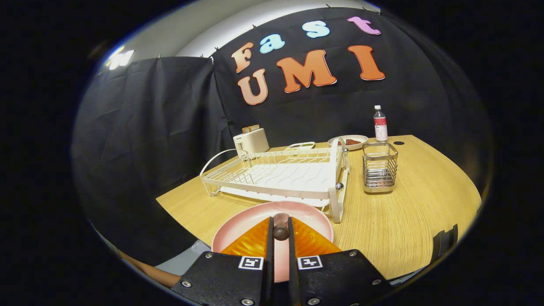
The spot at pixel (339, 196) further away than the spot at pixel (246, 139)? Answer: no
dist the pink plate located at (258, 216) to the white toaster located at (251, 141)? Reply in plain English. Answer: 547 mm
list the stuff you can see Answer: A gripper, pink plate, white dish rack, wire basket, bottle, a dish at the back, a white toaster-like box, wooden table, black curtain and colourful letters.
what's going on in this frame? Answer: A gripper with orange fingers is over a pink plate on a wooden table, with a white dish rack behind it and black curtains with colourful letters at the back.
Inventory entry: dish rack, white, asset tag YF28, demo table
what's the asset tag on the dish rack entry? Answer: The asset tag is YF28.
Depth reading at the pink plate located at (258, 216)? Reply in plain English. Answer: That's 266 mm.
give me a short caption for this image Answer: Fisheye view of a gripper at a pink plate in front of a white dish rack.
